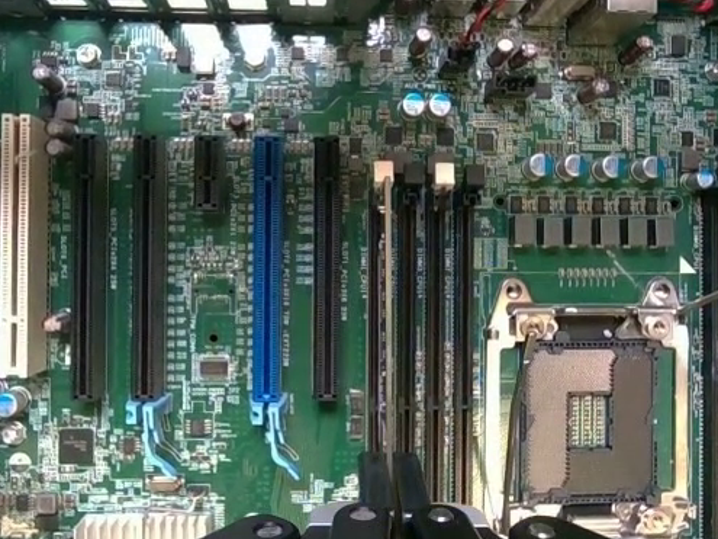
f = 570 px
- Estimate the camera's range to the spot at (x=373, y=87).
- It's about 20.5 centimetres away.
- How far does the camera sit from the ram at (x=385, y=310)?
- About 20.3 centimetres.
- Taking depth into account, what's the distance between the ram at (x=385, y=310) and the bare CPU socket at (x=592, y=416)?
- Estimated: 8.6 centimetres.
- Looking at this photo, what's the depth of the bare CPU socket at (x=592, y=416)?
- The bare CPU socket at (x=592, y=416) sits about 21.1 centimetres away.
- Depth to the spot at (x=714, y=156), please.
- About 21.5 centimetres.
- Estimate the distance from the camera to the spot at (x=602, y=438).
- Estimated at 21.1 centimetres.
